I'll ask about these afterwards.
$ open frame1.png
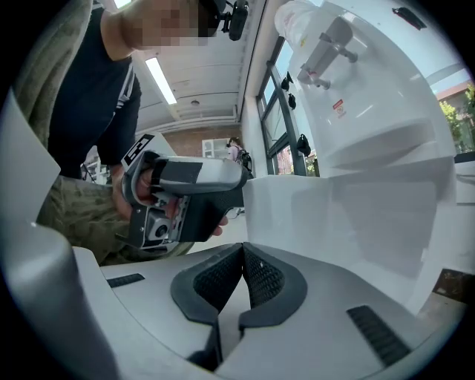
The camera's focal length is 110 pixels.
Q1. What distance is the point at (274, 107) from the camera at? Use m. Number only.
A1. 1.6

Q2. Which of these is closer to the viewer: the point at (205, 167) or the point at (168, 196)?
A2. point at (205, 167)

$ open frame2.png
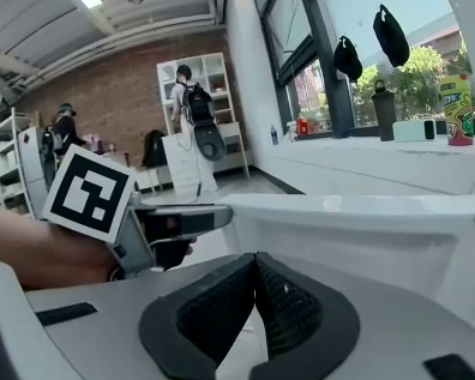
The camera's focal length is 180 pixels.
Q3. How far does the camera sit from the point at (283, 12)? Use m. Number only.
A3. 1.1

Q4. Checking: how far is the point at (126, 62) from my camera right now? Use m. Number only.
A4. 2.4

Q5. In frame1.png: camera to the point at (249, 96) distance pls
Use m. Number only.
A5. 2.2

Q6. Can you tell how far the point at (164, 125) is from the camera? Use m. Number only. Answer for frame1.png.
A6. 2.6

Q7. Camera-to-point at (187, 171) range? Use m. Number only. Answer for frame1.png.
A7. 0.1

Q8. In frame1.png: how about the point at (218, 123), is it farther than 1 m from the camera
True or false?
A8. True.

